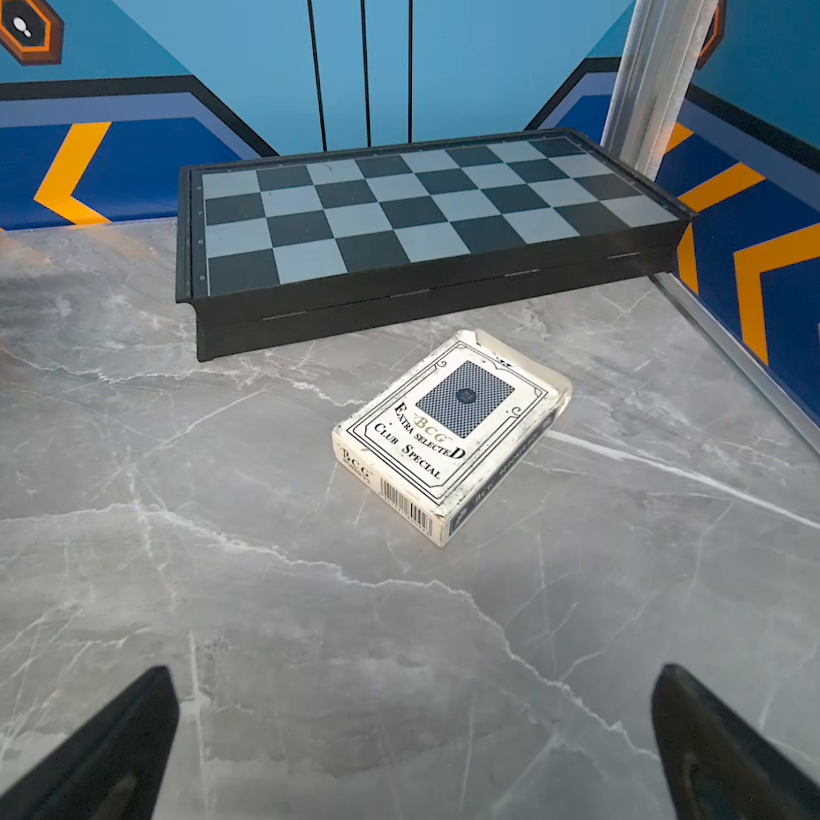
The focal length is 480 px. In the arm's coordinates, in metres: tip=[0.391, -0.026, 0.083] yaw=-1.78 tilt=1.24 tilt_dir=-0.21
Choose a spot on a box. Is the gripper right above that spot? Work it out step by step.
Box: at (449, 429)
Where the gripper would land: (412, 773)
Error right in the picture ≈ 0.015 m
Error up in the picture ≈ 0.116 m
Picture right, in the arm's axes = (cos(yaw), sin(yaw)) = (cos(-1.78), sin(-1.78)) = (-0.208, -0.978)
Picture up, in the arm's axes = (-sin(yaw), cos(yaw)) = (0.978, -0.208)
Move = error right · picture right + error up · picture up = 0.015 · (-0.208, -0.978) + 0.116 · (0.978, -0.208) = (0.110, -0.039) m
Goal = tip + move = (0.391, -0.026) + (0.110, -0.039) = (0.501, -0.065) m
Distance to move = √(0.110² + (-0.039)²) = 0.117 m
Lined up (within 0.02 m)? 0.117 ≥ 0.02, so no
